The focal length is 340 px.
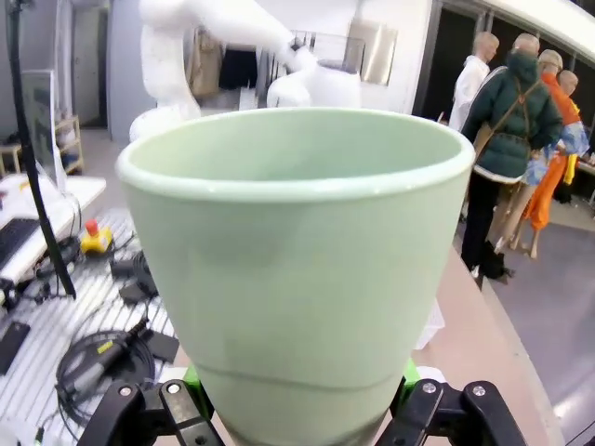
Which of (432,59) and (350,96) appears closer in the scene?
(350,96)

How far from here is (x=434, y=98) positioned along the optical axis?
385.2cm

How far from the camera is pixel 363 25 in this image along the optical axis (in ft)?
11.188

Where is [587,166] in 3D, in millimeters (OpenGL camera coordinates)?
(4100, 972, -3451)

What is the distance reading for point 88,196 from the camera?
3.339 feet

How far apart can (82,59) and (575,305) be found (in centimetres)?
624.3

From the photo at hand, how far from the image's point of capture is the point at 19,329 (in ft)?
1.836

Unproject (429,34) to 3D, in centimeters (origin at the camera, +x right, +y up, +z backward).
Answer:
(160.6, 246.3, -342.1)

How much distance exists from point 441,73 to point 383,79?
2.574 feet

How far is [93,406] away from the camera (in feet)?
1.594

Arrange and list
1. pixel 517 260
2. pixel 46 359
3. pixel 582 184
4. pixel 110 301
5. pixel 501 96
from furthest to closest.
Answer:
pixel 582 184 → pixel 517 260 → pixel 501 96 → pixel 110 301 → pixel 46 359

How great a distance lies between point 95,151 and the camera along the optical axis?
136.57 inches

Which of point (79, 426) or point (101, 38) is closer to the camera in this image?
point (79, 426)

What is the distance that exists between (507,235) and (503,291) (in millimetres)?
396

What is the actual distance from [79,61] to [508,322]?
18.322ft

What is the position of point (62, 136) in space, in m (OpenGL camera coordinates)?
(-2.273, 0.957, -2.601)

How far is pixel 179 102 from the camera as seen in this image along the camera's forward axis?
2.550ft

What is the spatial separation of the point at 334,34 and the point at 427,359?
393.9 centimetres

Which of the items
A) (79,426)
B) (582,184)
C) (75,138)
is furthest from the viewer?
(582,184)

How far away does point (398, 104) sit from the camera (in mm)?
3915

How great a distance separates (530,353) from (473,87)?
164.9cm

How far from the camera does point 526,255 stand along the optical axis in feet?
8.175

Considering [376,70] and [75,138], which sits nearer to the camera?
[75,138]
